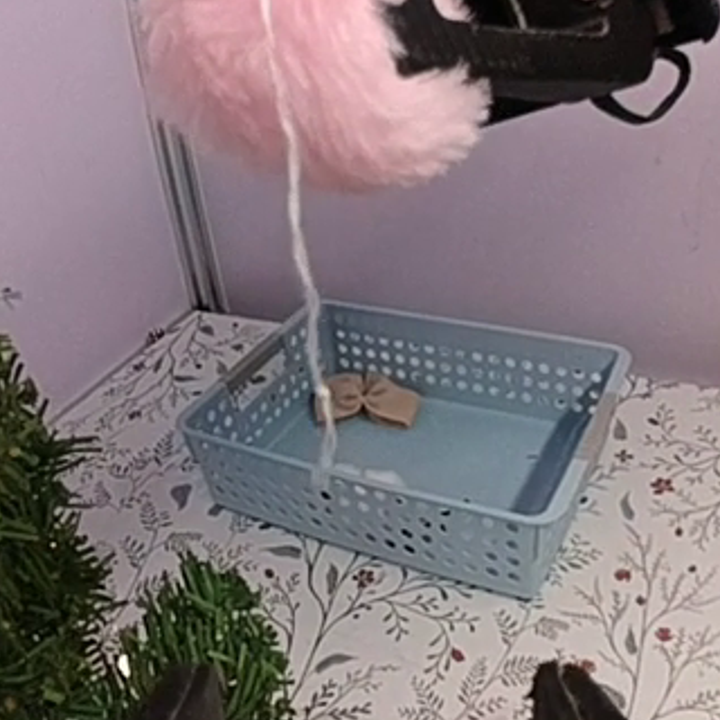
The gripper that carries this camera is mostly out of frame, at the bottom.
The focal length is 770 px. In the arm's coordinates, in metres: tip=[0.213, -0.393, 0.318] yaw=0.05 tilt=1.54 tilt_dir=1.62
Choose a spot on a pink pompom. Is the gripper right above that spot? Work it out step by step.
Pink pompom: at (376, 129)
Spot straight below the gripper: below the picture
Error right in the picture ≈ 0.006 m
Error up in the picture ≈ 0.047 m
Picture right, in the arm's axes = (cos(yaw), sin(yaw)) = (cos(0.05), sin(0.05)) = (0.999, 0.050)
Picture up, in the arm's axes = (-sin(yaw), cos(yaw)) = (-0.050, 0.999)
Move = error right × picture right + error up × picture up = 0.006 × (0.999, 0.050) + 0.047 × (-0.050, 0.999) = (0.004, 0.047) m
Goal = tip + move = (0.213, -0.393) + (0.004, 0.047) = (0.217, -0.346) m
Distance to move = √(0.004² + 0.047²) = 0.047 m
Lined up (within 0.02 m)? 0.047 ≥ 0.02, so no
